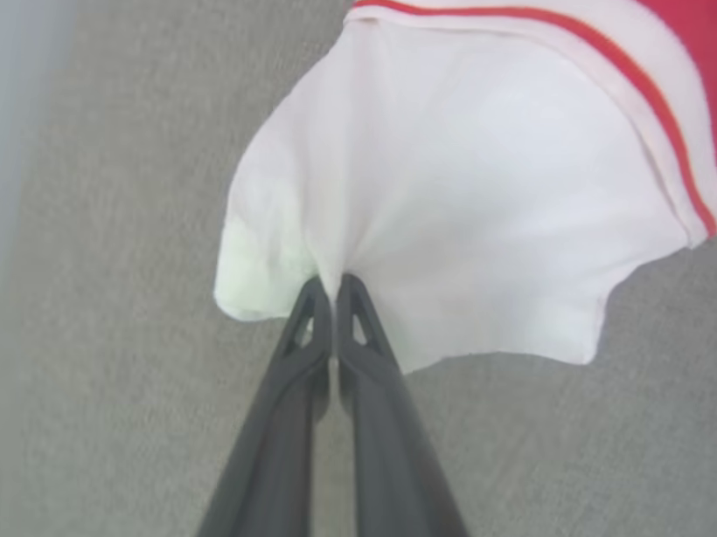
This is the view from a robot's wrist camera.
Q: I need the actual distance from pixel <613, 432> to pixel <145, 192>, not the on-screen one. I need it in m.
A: The distance is about 0.246 m.
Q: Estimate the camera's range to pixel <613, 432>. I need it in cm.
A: Pixel <613, 432> sits about 17.7 cm away.
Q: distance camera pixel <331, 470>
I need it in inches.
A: The depth is 7.4 in.
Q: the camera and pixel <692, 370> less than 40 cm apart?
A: yes
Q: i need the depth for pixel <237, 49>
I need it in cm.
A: About 20.3 cm.
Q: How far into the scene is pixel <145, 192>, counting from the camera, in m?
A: 0.220 m or so.
